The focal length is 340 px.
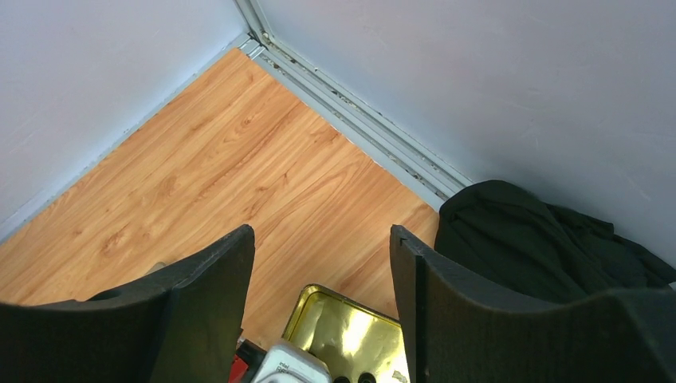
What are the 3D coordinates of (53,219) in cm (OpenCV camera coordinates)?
(-46.1, 4.8, 55.7)

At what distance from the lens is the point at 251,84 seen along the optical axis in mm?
577

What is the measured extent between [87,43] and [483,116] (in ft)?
1.778

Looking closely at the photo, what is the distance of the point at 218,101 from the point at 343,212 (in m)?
0.302

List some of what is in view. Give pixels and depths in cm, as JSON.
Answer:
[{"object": "dark cloth", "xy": [542, 231], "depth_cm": 31.0}]

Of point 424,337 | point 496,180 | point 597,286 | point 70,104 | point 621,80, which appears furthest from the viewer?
point 70,104

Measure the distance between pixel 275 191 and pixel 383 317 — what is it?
0.737 ft

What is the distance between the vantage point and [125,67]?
0.542 m

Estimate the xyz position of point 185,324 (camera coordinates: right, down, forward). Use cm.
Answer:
(-3.5, 3.2, 8.0)

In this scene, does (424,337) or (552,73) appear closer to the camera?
(424,337)

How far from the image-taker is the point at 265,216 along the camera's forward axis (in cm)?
47.7

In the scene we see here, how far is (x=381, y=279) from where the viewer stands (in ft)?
1.353

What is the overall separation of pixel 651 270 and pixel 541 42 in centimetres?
23.5

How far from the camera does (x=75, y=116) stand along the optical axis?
535 millimetres

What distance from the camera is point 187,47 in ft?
1.944

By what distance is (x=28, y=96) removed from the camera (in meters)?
0.477

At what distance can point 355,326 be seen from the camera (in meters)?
0.391

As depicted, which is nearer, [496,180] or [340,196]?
[496,180]
